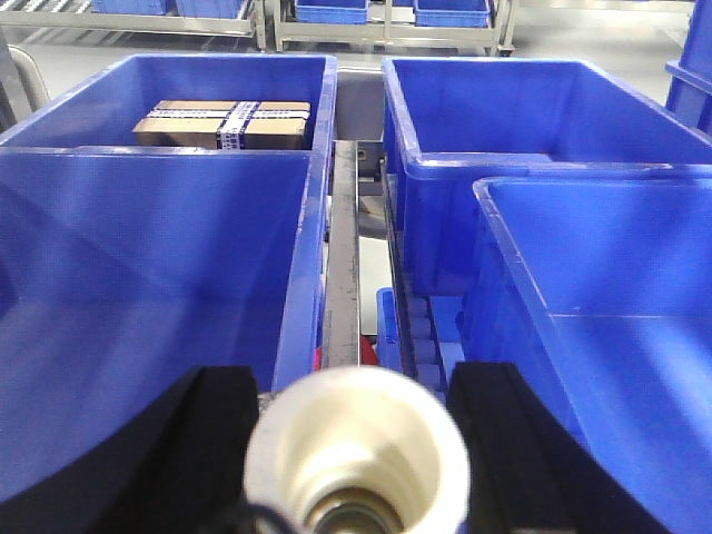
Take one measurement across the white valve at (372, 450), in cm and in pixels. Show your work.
Physical size ≈ 3.5 cm
Opposite edges: (248, 450), (466, 450)
Apparent size = 466 - 248 = 218 px
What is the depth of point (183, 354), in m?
0.505
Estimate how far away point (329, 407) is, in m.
0.099
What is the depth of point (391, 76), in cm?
78.7
